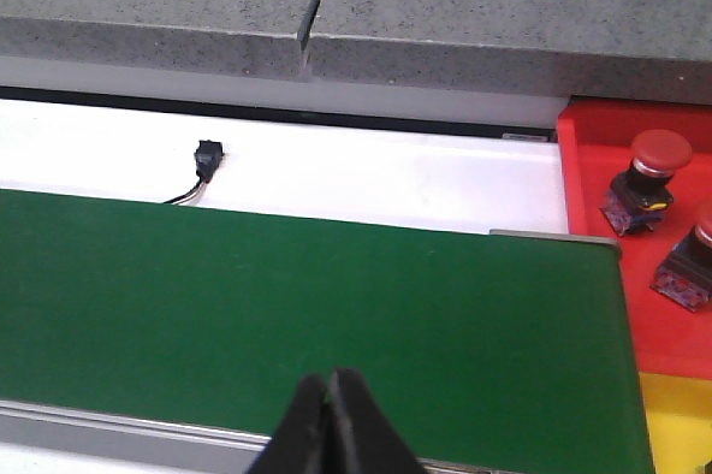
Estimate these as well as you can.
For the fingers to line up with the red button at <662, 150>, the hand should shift 22.4 cm right.
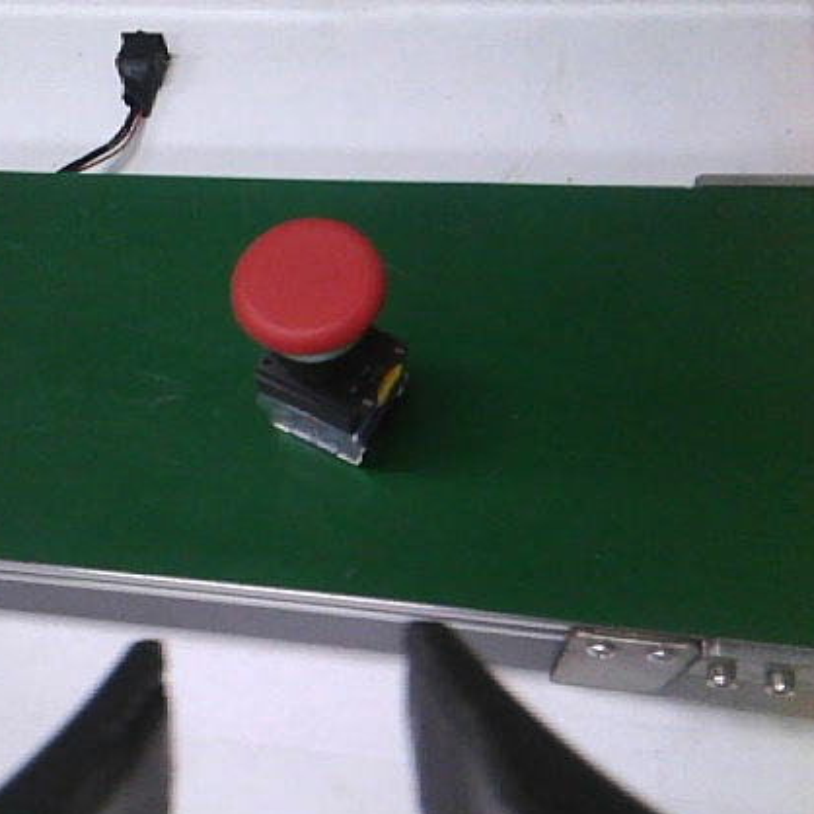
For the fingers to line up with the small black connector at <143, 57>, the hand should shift 6.9 cm left.
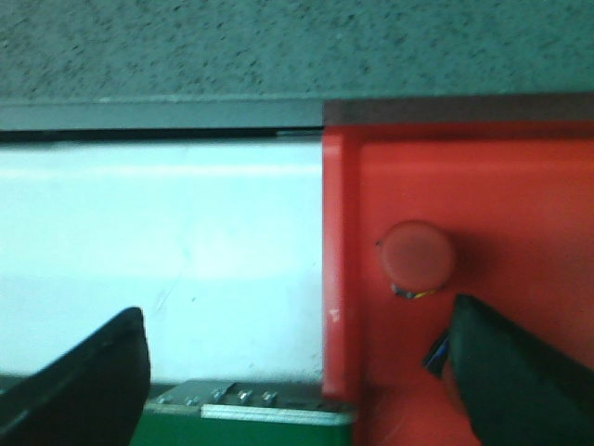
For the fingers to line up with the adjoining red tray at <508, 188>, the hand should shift 13.6 cm right.
